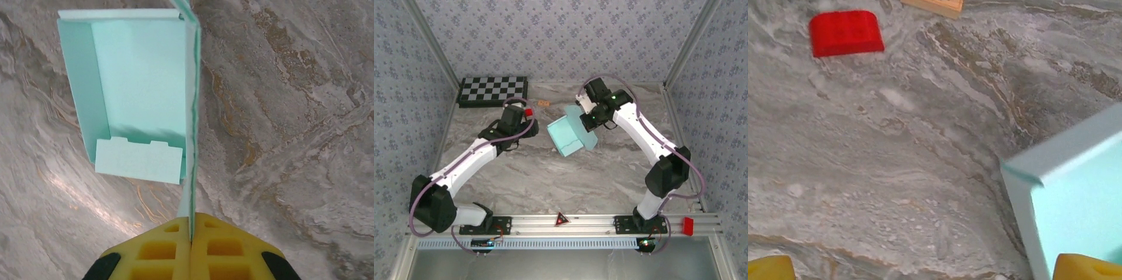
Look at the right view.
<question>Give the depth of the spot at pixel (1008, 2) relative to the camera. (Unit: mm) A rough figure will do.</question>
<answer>371 millimetres</answer>
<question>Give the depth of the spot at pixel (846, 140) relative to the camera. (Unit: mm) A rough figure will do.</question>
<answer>274 millimetres</answer>
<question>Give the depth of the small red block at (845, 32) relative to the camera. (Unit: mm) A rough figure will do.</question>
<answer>285 millimetres</answer>
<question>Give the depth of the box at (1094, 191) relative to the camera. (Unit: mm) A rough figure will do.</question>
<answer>253 millimetres</answer>
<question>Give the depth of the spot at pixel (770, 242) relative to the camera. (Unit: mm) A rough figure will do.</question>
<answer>234 millimetres</answer>
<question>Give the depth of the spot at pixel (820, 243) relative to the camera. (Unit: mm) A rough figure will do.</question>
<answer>243 millimetres</answer>
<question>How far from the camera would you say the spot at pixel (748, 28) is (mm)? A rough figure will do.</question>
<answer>282 millimetres</answer>
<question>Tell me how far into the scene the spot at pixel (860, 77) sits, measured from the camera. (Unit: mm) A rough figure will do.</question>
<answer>295 millimetres</answer>
